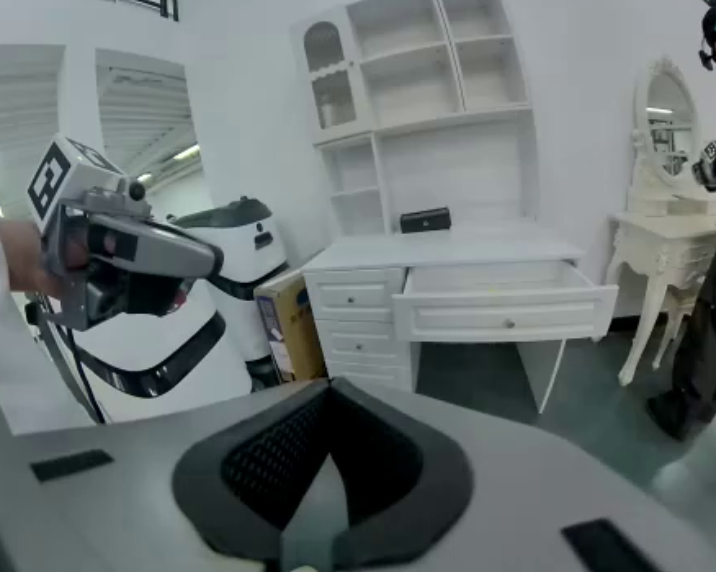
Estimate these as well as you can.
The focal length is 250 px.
[request] Not the pixel distance, the real one: how far is the open drawer @ (502, 303) from the spot at (231, 299)?
(a) 69.1 inches (b) 19.0 inches (c) 29.3 inches (d) 44.9 inches
[reply] d
[request] Are the camera and the open drawer @ (502, 303) separated by more than 50 inches?
(a) No (b) Yes
[reply] a
[request] Find the distance between the spot at (151, 138) and the spot at (337, 79).
(a) 280.2 inches (b) 159.5 inches
[reply] b
[request] From where this photo was taken, how far away is the spot at (231, 299)?
(a) 162.9 inches (b) 23.6 inches (c) 45.0 inches (d) 85.6 inches
[reply] c
[request] Please tell me the depth of the spot at (337, 79) as seen from the camera.
(a) 36.0 inches (b) 20.6 inches
[reply] a
[request] At what distance from the camera does the spot at (242, 205) appear?
(a) 153.0 inches (b) 45.3 inches (c) 24.6 inches (d) 83.2 inches
[reply] b
[request] Could you figure out which of the spot at (151, 138) and the spot at (349, 136) is farther away?
(a) the spot at (151, 138) (b) the spot at (349, 136)
[reply] a
[request] The spot at (453, 72) is how far from the spot at (255, 360)?
(a) 31.0 inches (b) 66.1 inches (c) 14.5 inches (d) 6.8 inches
[reply] b
